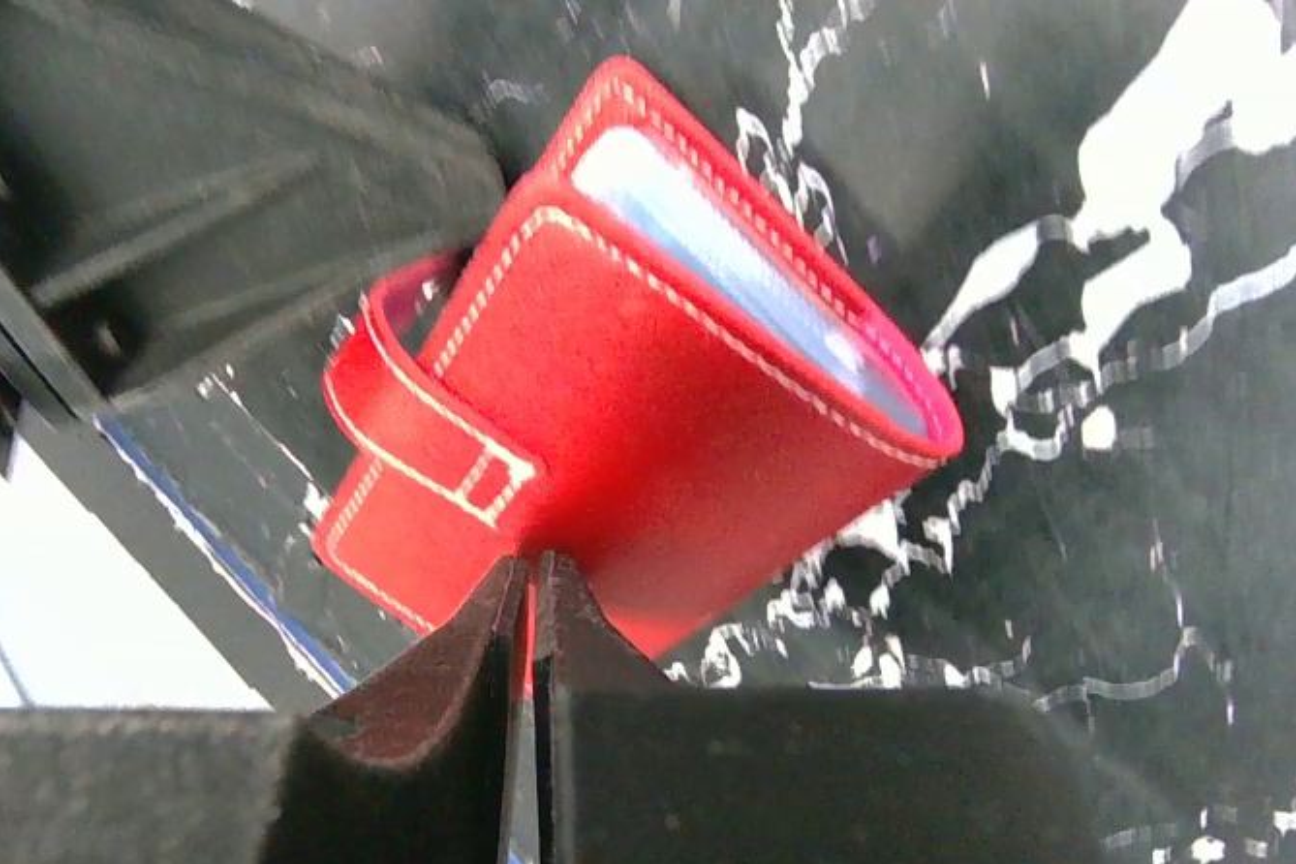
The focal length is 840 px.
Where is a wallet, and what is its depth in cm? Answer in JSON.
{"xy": [659, 405], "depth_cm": 12.1}
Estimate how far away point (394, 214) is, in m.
0.145
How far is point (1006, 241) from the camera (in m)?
0.117
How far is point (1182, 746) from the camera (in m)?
0.130
